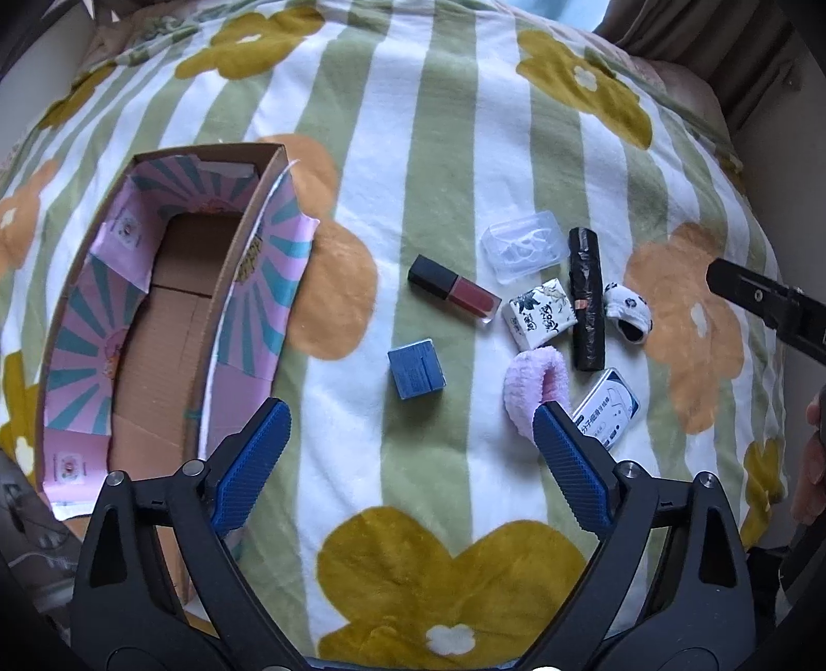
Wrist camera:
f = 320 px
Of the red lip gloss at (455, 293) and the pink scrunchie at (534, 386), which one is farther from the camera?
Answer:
The red lip gloss is more distant.
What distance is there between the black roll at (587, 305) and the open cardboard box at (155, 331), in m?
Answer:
It's about 0.438 m.
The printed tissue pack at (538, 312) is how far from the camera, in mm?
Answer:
280 mm, roughly.
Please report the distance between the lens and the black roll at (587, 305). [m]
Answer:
I'd estimate 0.278 m.
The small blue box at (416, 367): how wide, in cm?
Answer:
Best guess: 3.8 cm.
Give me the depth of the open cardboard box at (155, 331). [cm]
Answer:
That's 25.1 cm.
